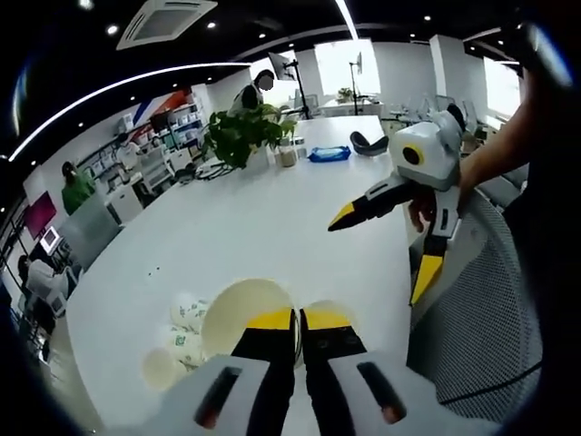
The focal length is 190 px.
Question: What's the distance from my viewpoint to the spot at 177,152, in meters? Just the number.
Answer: 2.552

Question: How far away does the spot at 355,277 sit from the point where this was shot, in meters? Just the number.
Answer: 0.314

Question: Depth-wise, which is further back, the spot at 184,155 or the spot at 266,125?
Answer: spot at 184,155

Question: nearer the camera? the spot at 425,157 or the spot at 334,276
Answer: spot at 425,157

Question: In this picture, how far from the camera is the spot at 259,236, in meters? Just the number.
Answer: 0.458

